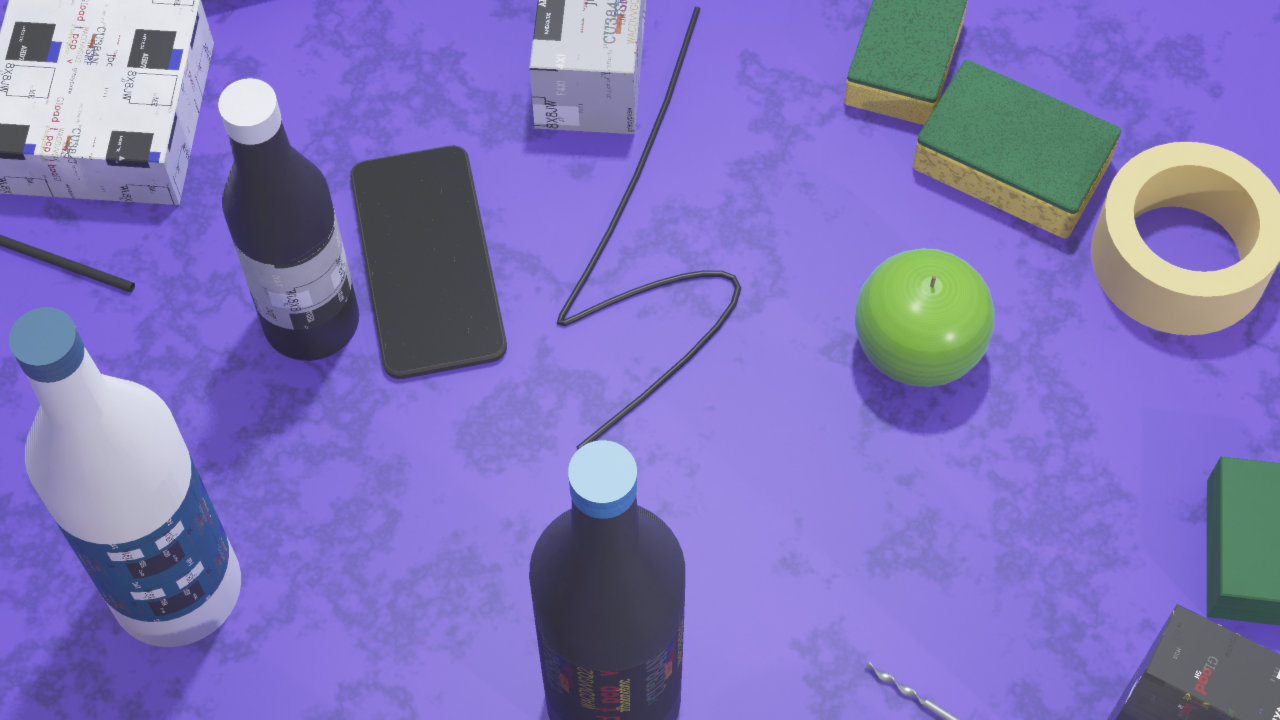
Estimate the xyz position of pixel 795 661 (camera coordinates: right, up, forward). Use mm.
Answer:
(88, -171, 1195)

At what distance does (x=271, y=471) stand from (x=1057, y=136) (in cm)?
52.6

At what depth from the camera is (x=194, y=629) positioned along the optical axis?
1.188m

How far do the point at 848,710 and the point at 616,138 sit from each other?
40.6 cm

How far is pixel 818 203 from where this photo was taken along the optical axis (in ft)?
4.388

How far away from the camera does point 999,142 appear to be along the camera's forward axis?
131.6cm

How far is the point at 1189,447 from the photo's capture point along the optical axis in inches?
49.45

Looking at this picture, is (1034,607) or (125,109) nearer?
(1034,607)

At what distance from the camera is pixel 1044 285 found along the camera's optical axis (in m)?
1.309

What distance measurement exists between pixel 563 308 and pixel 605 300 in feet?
0.087

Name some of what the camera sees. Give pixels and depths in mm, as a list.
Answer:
- bottle (608, 598): 983 mm
- phone (427, 262): 1309 mm

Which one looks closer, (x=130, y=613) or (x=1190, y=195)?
(x=130, y=613)

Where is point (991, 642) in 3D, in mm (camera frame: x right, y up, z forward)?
(200, -161, 1199)

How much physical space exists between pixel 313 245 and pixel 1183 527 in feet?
1.735

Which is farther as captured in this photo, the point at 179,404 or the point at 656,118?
the point at 656,118

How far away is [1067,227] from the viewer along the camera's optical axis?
1.311 metres

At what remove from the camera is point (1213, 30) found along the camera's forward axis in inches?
55.08

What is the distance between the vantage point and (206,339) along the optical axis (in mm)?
1293
